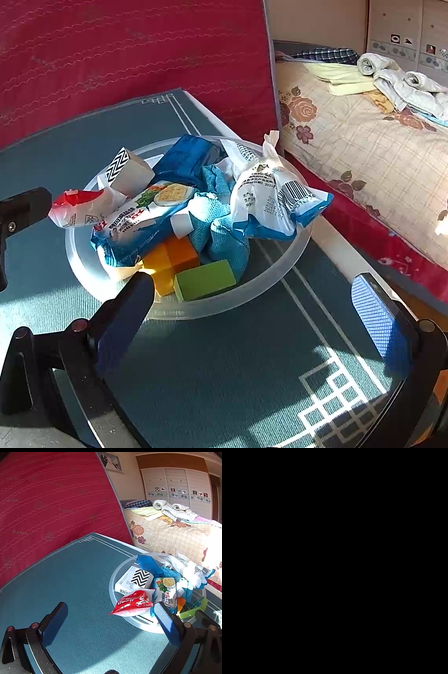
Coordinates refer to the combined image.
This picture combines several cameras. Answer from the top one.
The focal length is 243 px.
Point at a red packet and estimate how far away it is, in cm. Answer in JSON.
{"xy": [75, 207], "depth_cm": 14.3}
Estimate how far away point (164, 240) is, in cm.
16.5
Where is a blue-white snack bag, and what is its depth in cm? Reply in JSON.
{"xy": [141, 219], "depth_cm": 15.8}
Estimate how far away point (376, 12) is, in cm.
232.5
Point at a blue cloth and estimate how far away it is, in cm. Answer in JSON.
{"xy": [218, 212], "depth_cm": 17.1}
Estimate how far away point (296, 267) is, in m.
0.198
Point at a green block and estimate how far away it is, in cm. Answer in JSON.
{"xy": [204, 280], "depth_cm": 12.5}
